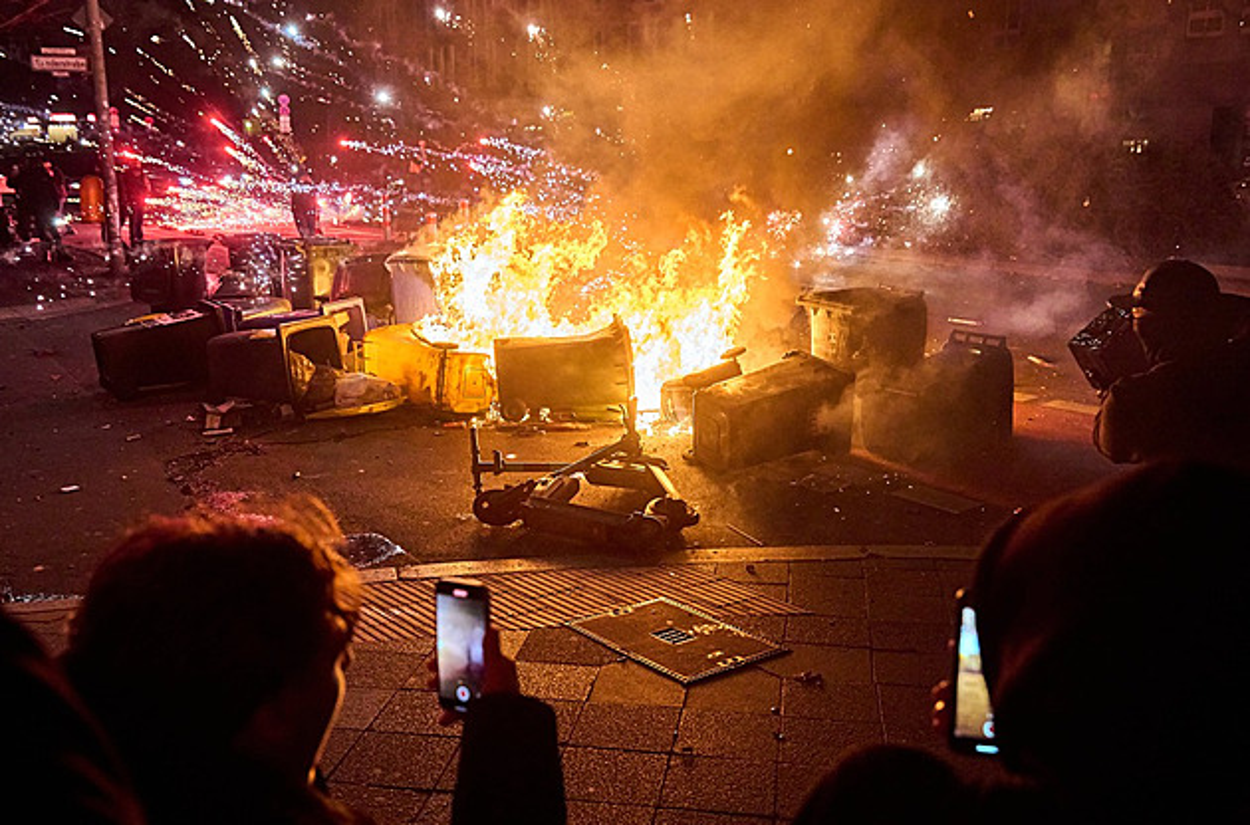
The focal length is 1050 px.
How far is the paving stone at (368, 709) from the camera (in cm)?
511.3
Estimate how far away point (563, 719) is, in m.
4.992
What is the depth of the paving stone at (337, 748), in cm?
474.6
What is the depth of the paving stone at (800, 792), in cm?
440.2
